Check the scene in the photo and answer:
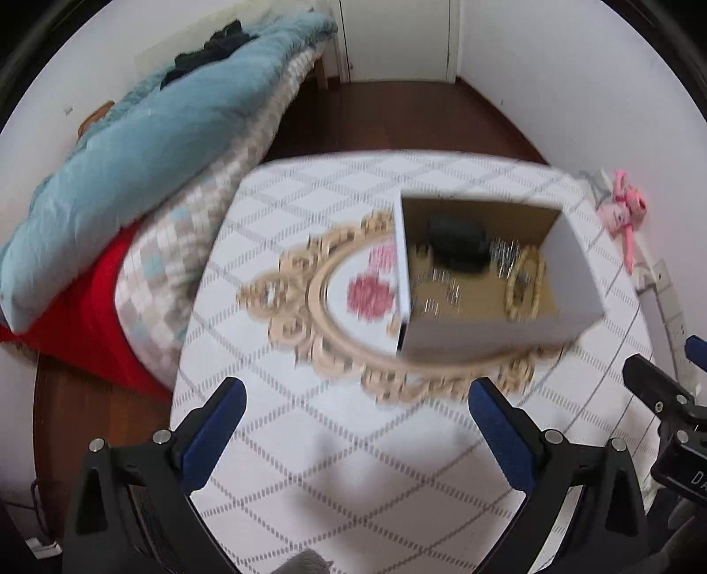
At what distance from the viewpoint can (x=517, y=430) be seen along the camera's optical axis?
0.068 m

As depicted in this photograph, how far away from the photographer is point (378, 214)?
0.994 ft

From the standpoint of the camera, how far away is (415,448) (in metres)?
0.189

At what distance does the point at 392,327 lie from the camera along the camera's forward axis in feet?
0.781

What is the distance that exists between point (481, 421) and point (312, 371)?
0.525 feet

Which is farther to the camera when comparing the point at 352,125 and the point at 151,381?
the point at 352,125

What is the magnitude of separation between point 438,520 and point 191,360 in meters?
0.272

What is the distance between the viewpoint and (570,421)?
0.577ft

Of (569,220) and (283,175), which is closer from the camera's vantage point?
(569,220)

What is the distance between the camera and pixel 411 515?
161mm

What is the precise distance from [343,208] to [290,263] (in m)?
0.095

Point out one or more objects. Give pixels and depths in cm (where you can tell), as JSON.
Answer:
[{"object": "gold chain", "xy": [525, 282]}, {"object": "ornate beige oval mirror", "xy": [327, 282]}, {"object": "pink plush toy", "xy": [623, 207]}, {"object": "blue duvet", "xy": [146, 146], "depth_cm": 24.8}, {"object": "open white cardboard box", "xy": [494, 337], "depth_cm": 18.8}]

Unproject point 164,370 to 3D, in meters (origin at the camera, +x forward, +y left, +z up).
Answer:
(0.277, 0.245, -0.090)

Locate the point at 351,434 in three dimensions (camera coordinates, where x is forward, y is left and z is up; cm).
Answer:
(19.9, 0.3, -10.7)

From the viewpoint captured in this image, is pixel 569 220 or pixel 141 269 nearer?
pixel 569 220

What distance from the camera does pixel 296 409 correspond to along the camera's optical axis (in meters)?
0.211

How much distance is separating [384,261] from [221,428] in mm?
222

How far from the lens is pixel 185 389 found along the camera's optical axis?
0.729 ft
